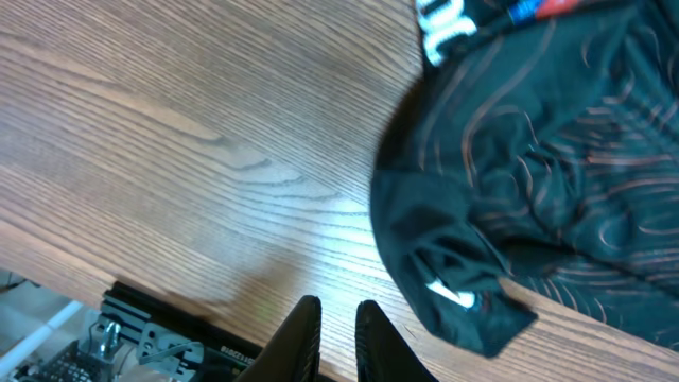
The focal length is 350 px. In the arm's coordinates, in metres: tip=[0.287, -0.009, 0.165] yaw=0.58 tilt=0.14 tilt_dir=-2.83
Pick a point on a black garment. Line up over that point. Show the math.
Black garment: pixel (526, 176)
Going straight down, the gripper lands at: (371, 142)
Error right in the picture ~ 0.113 m
Error up in the picture ~ -0.020 m
Picture right, in the arm's axes = (cos(yaw), sin(yaw)) = (cos(0.58), sin(0.58)) = (0.836, 0.548)
Picture up, in the arm's axes = (-sin(yaw), cos(yaw)) = (-0.548, 0.836)
Move = error right * picture right + error up * picture up = 0.113 * (0.836, 0.548) + (-0.020) * (-0.548, 0.836) = (0.105, 0.045) m
Goal = tip + move = (0.287, -0.009) + (0.105, 0.045) = (0.392, 0.036) m
Distance to move = sqrt(0.105**2 + 0.045**2) = 0.114 m
Already lined up (within 0.02 m)? 0.114 >= 0.02, so no
